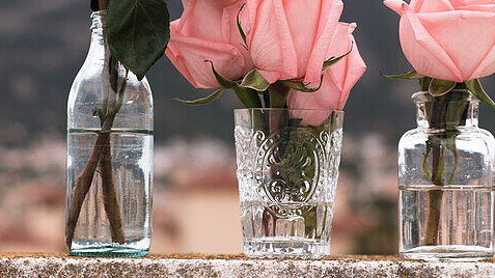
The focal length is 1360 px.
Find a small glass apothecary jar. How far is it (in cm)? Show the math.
Position in the image: (447, 182)
Opposite edges: (447, 259), (449, 90)
Size in pixels = sqrt((449 - 447)^2 + (259 - 90)^2) = 169 px
Actual size ≈ 11.3 cm
Distance = focal length * actual size / size in pixels = 1360 * 11.3 / 169 = 90.9 cm
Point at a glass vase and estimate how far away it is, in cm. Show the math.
Position in the image: (108, 156)
Opposite edges: (104, 11), (110, 255)
Size in pixels = sqrt((110 - 104)^2 + (255 - 11)^2) = 244 px
Actual size ≈ 16.5 cm
Distance = focal length * actual size / size in pixels = 1360 * 16.5 / 244 = 92.0 cm
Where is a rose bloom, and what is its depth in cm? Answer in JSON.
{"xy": [462, 19], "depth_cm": 86.7}
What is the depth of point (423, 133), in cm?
91.4
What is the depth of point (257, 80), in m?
0.897
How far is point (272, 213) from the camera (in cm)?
90.8
